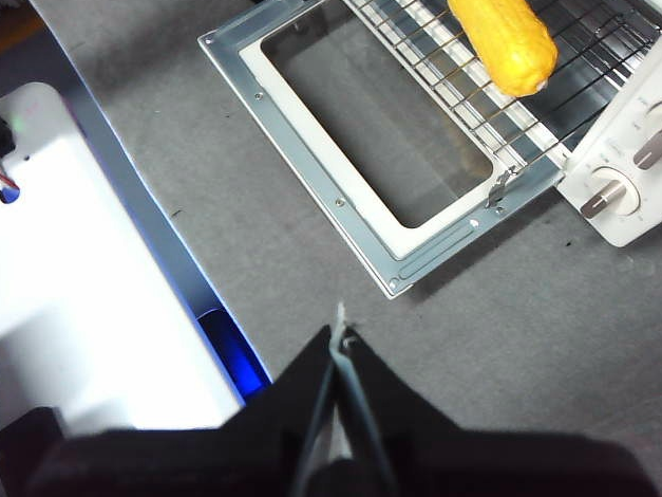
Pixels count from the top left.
What depth does the camera see the surface at (87,13) at, in centimeters? Roughly is fine.
50 centimeters

Please verify whether the lens is less than 90 centimeters from the surface at (583,274). Yes or no?
yes

Range to the surface at (114,68), in centimeters? Roughly is fine.
47 centimeters

How far is it from the surface at (54,241) over to the surface at (546,220), in centimeters? Roughly is fine.
42 centimeters

